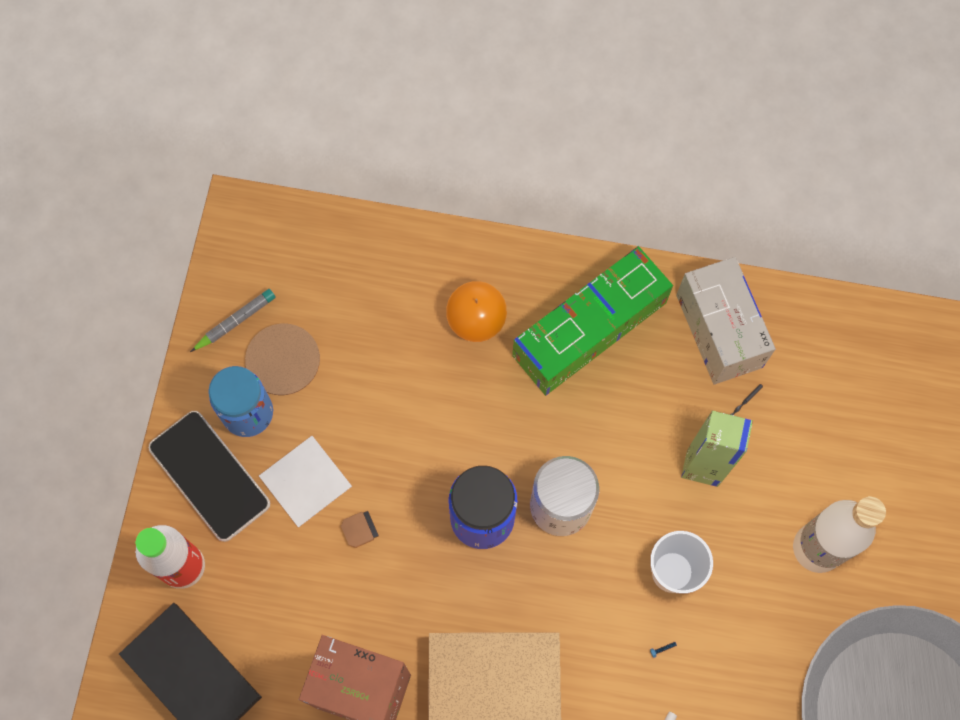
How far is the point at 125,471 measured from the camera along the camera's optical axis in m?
2.44

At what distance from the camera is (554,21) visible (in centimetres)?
269.6

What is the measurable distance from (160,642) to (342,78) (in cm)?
137.0

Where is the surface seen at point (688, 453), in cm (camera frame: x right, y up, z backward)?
(24.8, -11.1, -165.8)

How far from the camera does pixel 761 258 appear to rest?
2.56 meters

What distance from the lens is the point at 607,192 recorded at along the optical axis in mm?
2592

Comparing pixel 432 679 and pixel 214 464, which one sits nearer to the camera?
pixel 432 679

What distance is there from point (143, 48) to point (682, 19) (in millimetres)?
1039

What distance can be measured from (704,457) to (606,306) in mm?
227

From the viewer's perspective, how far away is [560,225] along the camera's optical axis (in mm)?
2572

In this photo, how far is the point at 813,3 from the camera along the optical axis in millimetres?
2709

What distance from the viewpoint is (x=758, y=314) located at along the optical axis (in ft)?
5.43

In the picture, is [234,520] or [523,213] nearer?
[234,520]

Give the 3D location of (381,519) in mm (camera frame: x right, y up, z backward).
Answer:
(-117, -190, -1662)

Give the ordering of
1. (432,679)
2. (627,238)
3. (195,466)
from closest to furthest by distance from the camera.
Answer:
(432,679) < (195,466) < (627,238)

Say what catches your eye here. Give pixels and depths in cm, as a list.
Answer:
- box (188, 670): 158.9 cm
- bottle (838, 534): 149.6 cm

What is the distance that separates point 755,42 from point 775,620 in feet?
4.62

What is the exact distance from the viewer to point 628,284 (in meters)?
1.68
